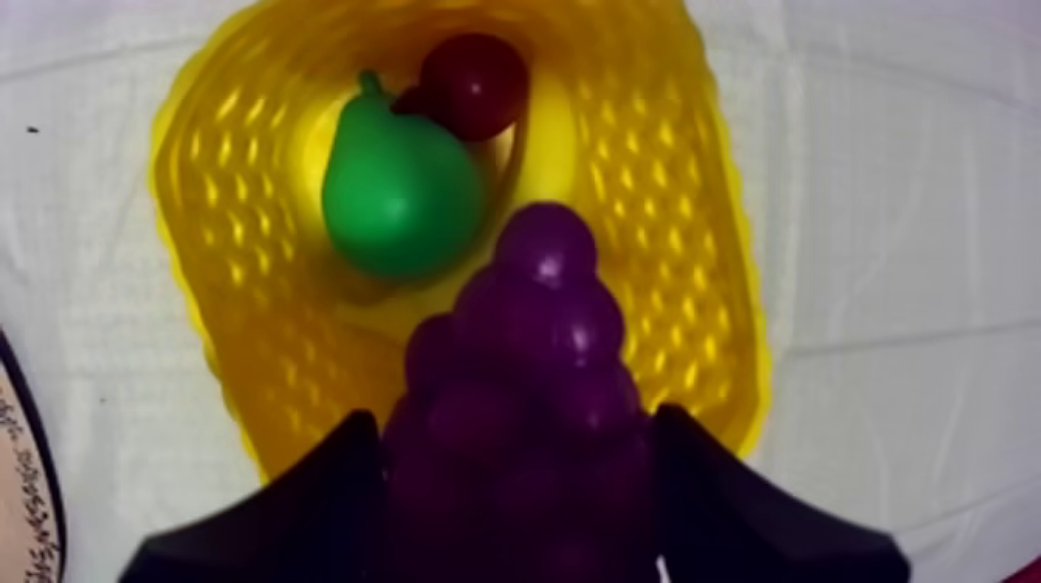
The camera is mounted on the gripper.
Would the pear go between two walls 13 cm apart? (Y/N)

Y

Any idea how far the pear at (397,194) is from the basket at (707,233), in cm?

11.5 cm

